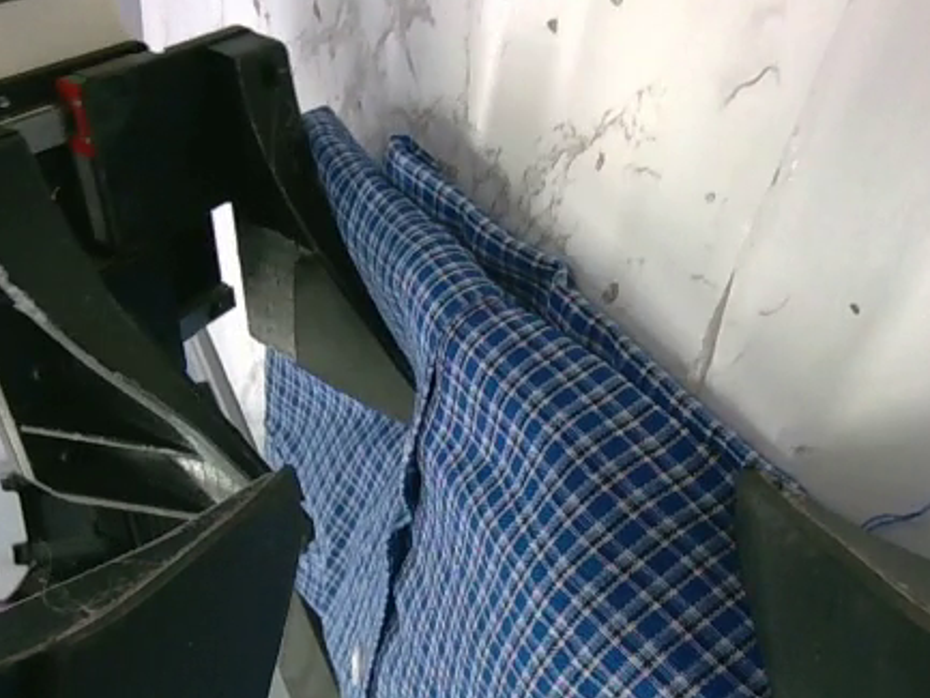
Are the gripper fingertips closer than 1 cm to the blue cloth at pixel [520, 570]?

nope

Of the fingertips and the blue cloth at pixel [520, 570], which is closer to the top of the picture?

the fingertips

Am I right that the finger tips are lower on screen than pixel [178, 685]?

nope

